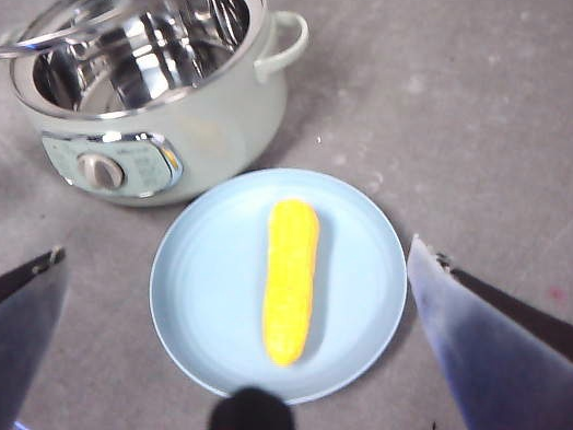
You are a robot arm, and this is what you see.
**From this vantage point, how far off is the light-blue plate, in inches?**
16 inches

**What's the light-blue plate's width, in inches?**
8 inches

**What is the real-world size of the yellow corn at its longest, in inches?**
5 inches

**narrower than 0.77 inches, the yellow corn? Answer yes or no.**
No

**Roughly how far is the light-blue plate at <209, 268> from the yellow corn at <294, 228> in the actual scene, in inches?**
3 inches

